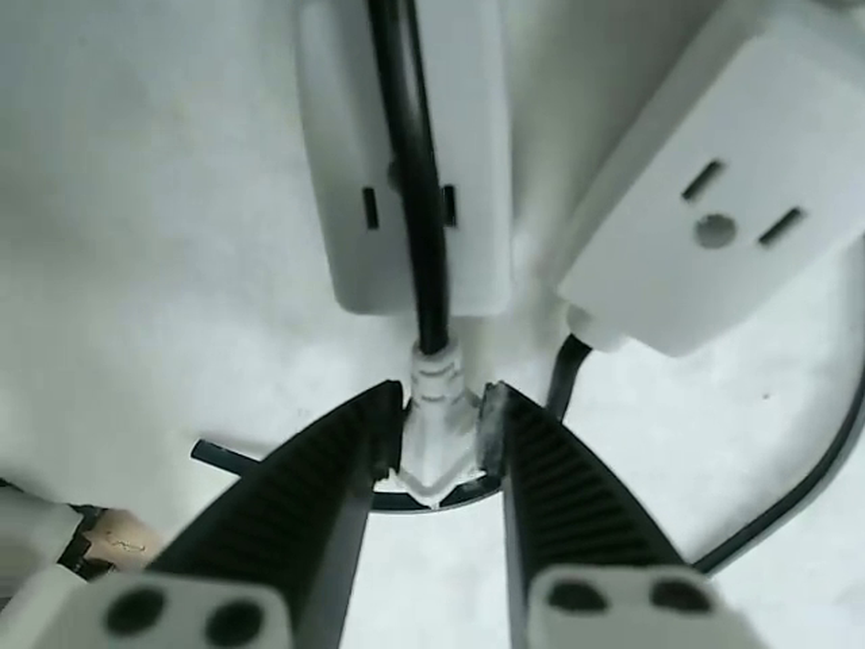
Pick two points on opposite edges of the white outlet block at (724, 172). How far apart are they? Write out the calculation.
Actual span ≈ 3.3 cm
Endpoints: (642, 114), (834, 250)
Span in the image = √((834 - 642)² + (250 - 114)²) = 235 px
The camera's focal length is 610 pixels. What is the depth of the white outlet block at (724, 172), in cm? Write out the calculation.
Depth = focal length · actual span / span in the image = 610 · 3.3 / 235 = 8.6 cm
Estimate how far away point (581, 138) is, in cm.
10.5
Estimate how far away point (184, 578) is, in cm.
8.0
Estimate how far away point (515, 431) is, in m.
0.112
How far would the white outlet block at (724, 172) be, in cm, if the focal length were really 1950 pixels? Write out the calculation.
Depth = focal length · actual span / span in the image = 1950 · 3.3 / 235 = 27.4 cm
